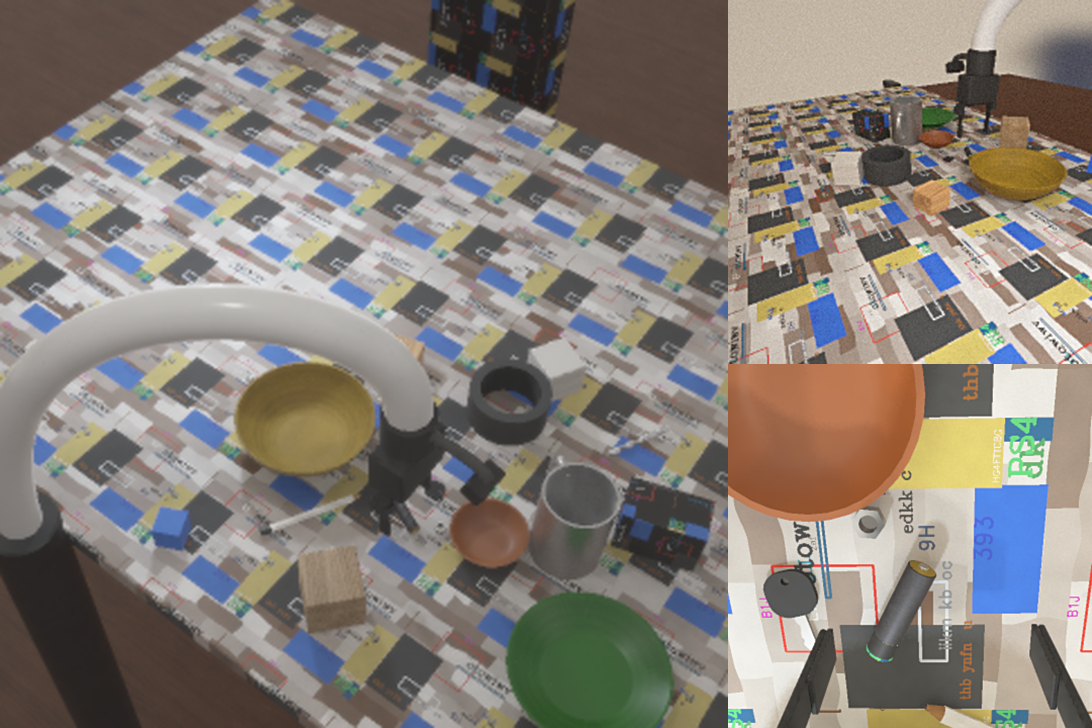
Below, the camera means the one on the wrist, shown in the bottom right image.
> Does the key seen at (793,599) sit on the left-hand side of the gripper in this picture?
yes
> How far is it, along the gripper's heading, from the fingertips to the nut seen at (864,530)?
approximately 44 millimeters
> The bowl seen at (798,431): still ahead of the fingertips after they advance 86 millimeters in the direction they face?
no
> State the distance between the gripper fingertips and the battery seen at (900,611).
approximately 37 millimeters
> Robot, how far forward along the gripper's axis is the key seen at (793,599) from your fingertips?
approximately 46 millimeters
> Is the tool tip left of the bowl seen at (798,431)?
no
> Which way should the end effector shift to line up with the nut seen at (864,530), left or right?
left
